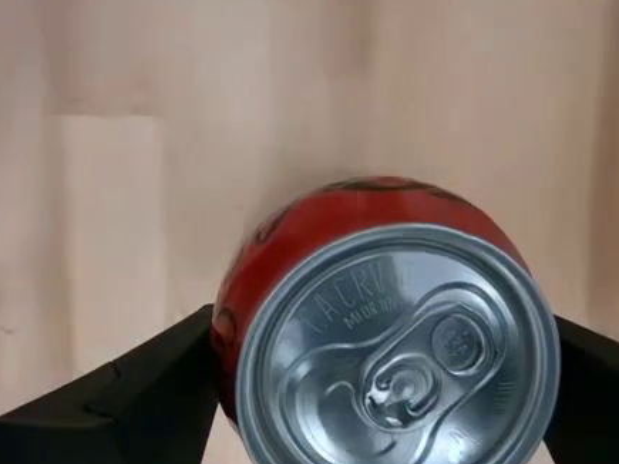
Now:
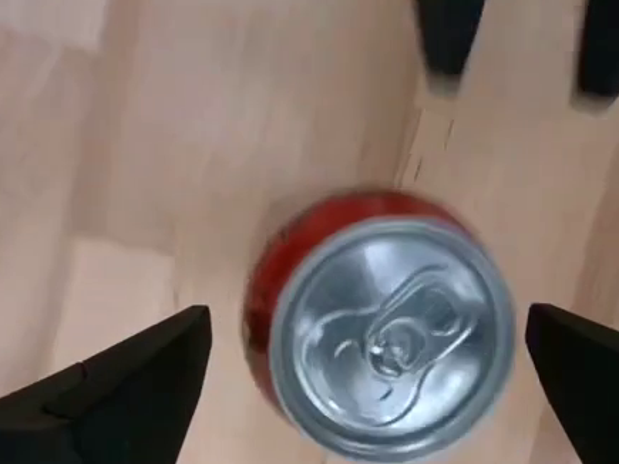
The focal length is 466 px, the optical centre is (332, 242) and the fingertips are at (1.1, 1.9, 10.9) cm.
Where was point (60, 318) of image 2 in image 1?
[68, 198]
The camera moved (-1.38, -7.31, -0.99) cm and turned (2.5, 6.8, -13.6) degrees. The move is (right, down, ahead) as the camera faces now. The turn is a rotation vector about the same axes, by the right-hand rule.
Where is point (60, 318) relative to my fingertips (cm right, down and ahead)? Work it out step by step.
Same point in image 1: (68, 198)
Lens distortion: small
Without the rotation = (68, 198) rotated by (-2.5, -6.8, 13.6) degrees = (9, 144)
Shift in y = 144 − 318 = -174 px
Pixels from centre = 144 − 242 = -98 px
Depth = (focal length × move down − pixels from centre × move ahead) / shift = (466 × (-7.31) − (-98) × (-0.99)) / (-174) = (-3406.46 − 97.02) / (-174) = -3503.48 / (-174) = 20.1 cm
Right of the camera = (x − centre x) × depth / focal length = (60 − 332) × 20.1 / 466 = -11.7 cm
Down from the camera = (y − centre y) × depth / focal length = (318 − 242) × 20.1 / 466 = 3.3 cm
From the fingertips = (right, down, depth) − fingertips = (-11.7, 3.3, 20.1) − (1.1, 1.9, 10.9) = (-12.8, 1.4, 9.2) cm
Is that point where the fingertips would close? no
